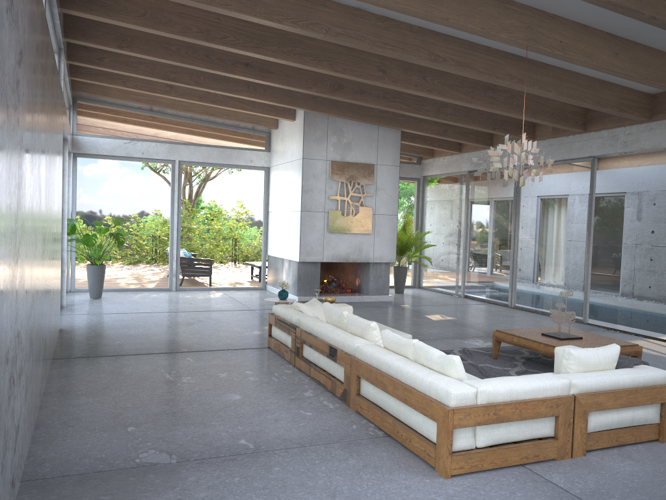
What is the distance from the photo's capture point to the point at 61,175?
7196 millimetres

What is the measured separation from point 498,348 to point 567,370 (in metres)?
2.52

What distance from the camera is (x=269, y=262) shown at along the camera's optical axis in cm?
1255

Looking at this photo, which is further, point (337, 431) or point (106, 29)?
point (106, 29)

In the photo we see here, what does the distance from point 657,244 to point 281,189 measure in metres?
8.46

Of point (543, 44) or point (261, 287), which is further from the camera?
point (261, 287)

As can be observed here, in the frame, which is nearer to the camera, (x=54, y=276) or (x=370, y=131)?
(x=54, y=276)

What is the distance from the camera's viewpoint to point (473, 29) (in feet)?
18.6

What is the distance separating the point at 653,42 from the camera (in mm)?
6461

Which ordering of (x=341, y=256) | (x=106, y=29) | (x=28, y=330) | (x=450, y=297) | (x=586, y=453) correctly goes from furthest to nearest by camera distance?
(x=450, y=297) → (x=341, y=256) → (x=106, y=29) → (x=586, y=453) → (x=28, y=330)

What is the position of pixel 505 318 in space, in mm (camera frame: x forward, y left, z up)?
(9824, -2941, -1158)

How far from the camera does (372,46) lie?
652 centimetres

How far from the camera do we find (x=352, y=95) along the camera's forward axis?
29.6 feet

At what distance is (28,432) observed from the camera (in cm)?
360

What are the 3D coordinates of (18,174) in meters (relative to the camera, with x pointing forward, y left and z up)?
(2.89, 1.57, 0.38)

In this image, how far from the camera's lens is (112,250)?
11.5 meters

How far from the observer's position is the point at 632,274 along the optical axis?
13.5m

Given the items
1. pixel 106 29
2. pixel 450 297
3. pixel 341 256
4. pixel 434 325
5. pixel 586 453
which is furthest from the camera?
pixel 450 297

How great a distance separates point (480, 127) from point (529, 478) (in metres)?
7.51

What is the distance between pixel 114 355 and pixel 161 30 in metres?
3.76

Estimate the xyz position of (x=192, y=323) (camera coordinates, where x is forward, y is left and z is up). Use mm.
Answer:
(8219, 1997, -1052)

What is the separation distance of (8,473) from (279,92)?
26.3 feet

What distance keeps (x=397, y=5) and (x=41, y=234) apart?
143 inches
